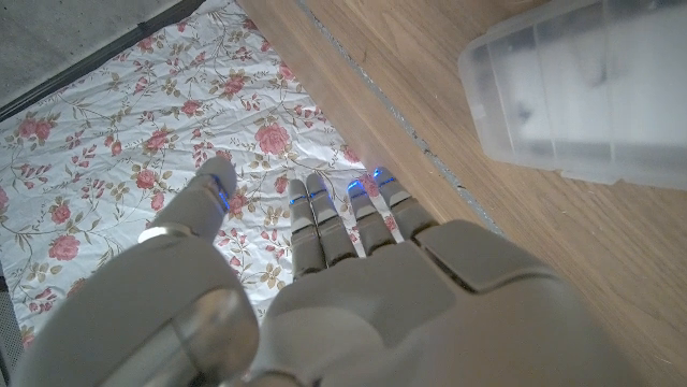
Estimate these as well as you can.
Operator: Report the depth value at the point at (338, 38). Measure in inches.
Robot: about 13.1 inches
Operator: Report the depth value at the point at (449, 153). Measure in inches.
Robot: about 10.8 inches
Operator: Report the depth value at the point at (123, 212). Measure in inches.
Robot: about 22.6 inches
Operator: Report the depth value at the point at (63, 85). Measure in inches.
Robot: about 27.3 inches
